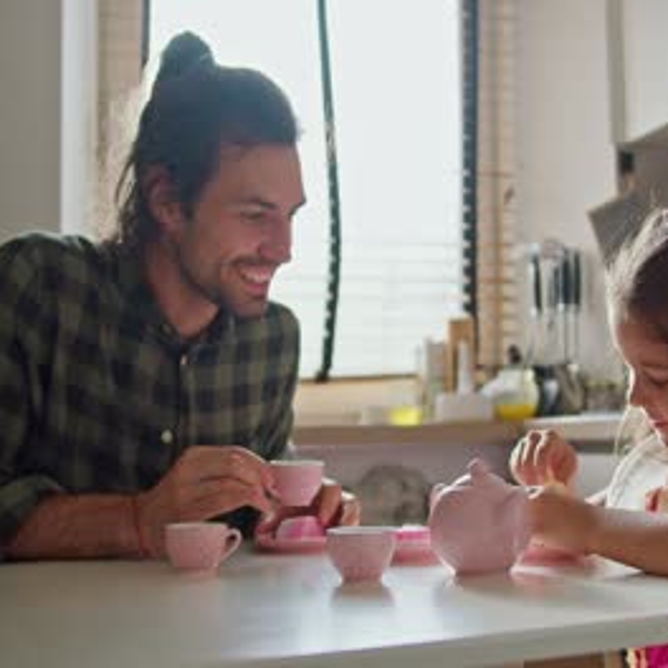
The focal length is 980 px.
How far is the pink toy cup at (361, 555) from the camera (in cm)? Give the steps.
Endpoints: (326, 547), (395, 547)
Real size ≈ 6.0 cm
Size in the image = 395 − 326 = 69 px
Depth = focal length × real size ÷ size in the image = 980 × 6.0 ÷ 69 = 85.2 cm
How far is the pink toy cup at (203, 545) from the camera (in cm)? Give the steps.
Endpoints: (164, 540), (241, 540)
Real size ≈ 7.4 cm
Size in the image = 241 − 164 = 77 px
Depth = focal length × real size ÷ size in the image = 980 × 7.4 ÷ 77 = 94.2 cm
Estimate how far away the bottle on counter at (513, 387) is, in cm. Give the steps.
Endpoints: (511, 345), (511, 420)
Real size ≈ 21.3 cm
Size in the image = 420 − 345 = 75 px
Depth = focal length × real size ÷ size in the image = 980 × 21.3 ÷ 75 = 278.3 cm
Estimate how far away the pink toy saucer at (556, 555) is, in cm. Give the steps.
Endpoints: (521, 554), (586, 557)
Real size ≈ 6.1 cm
Size in the image = √((586 − 521)² + (557 − 554)²) = 65 px
Depth = focal length × real size ÷ size in the image = 980 × 6.1 ÷ 65 = 92.0 cm
